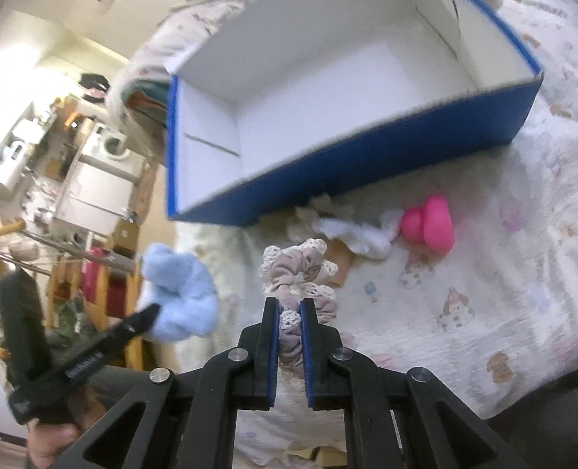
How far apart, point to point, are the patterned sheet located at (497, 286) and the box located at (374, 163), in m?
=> ~0.132 meters
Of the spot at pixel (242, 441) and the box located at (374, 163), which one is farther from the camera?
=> The spot at pixel (242, 441)
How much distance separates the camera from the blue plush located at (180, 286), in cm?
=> ~20.3 centimeters
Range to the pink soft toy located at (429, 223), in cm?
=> ~15.9 centimeters
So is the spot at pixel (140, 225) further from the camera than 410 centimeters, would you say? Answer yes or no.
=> No
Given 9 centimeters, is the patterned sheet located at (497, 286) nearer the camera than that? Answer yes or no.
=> No
